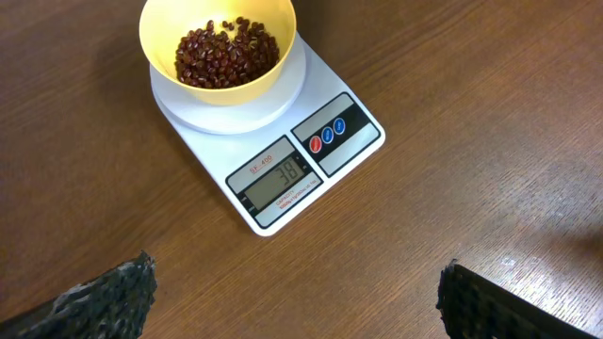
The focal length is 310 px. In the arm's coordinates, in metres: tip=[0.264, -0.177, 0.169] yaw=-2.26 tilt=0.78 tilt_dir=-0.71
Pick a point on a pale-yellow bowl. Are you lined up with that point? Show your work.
Pale-yellow bowl: at (172, 17)
Going straight down, the gripper lands at: (295, 273)
Error right in the image ≈ -0.109 m
Error up in the image ≈ 0.204 m
Image right, in the arm's axes = (cos(yaw), sin(yaw)) = (cos(-2.26), sin(-2.26)) = (-0.636, -0.772)
Image up, in the arm's axes = (-sin(yaw), cos(yaw)) = (0.772, -0.636)
Move = error right × image right + error up × image up = -0.109 × (-0.636, -0.772) + 0.204 × (0.772, -0.636) = (0.227, -0.046) m
New position = tip + move = (0.264, -0.177) + (0.227, -0.046) = (0.491, -0.223) m
Distance to move = √(0.227² + (-0.046)²) = 0.232 m
Lined up (within 0.02 m)? 0.232 ≥ 0.02, so no
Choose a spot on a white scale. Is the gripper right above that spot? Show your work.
White scale: at (277, 146)
Going straight down, the gripper lands at: (295, 273)
Error right in the image ≈ -0.018 m
Error up in the image ≈ 0.108 m
Image right, in the arm's axes = (cos(yaw), sin(yaw)) = (cos(-2.26), sin(-2.26)) = (-0.636, -0.772)
Image up, in the arm's axes = (-sin(yaw), cos(yaw)) = (0.772, -0.636)
Move = error right × image right + error up × image up = -0.018 × (-0.636, -0.772) + 0.108 × (0.772, -0.636) = (0.095, -0.055) m
New position = tip + move = (0.264, -0.177) + (0.095, -0.055) = (0.359, -0.232) m
Distance to move = √(0.095² + (-0.055)²) = 0.110 m
Lined up (within 0.02 m)? 0.110 ≥ 0.02, so no
